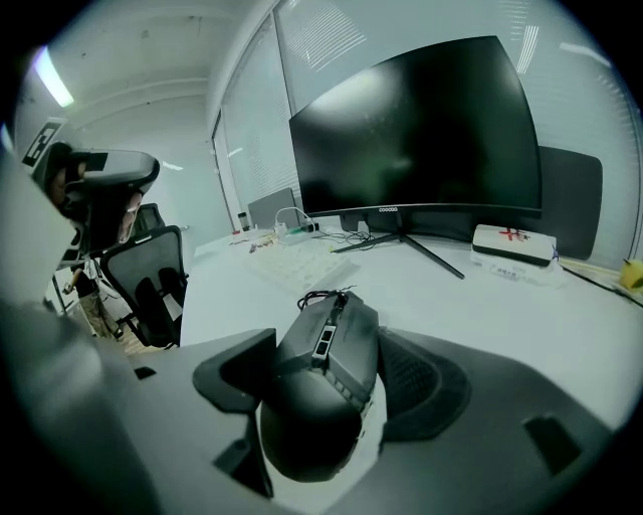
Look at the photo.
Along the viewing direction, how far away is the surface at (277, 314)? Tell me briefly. The camera sees the surface at (277, 314) at a depth of 23.7 cm.
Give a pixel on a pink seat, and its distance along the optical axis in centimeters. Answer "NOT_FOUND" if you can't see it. NOT_FOUND
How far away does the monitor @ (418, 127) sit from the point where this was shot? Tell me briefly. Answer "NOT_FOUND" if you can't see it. The range from the camera to the monitor @ (418, 127) is 21.2 cm.
